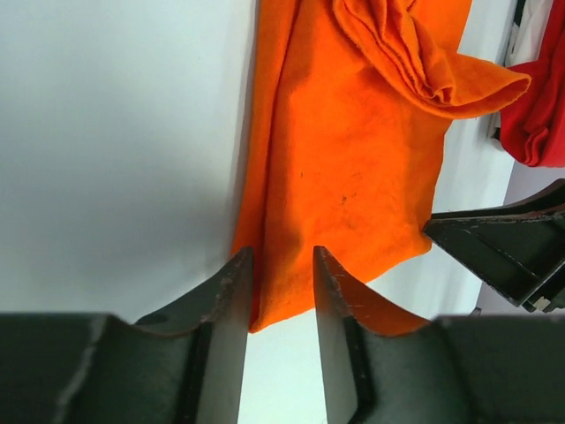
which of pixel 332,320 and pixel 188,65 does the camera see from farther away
Pixel 188,65.

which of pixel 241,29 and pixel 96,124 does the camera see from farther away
Pixel 241,29.

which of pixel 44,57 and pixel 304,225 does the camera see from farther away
Pixel 304,225.

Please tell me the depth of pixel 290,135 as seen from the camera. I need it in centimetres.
About 14.2 cm.

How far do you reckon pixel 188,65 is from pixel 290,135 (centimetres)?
About 4.7 cm.

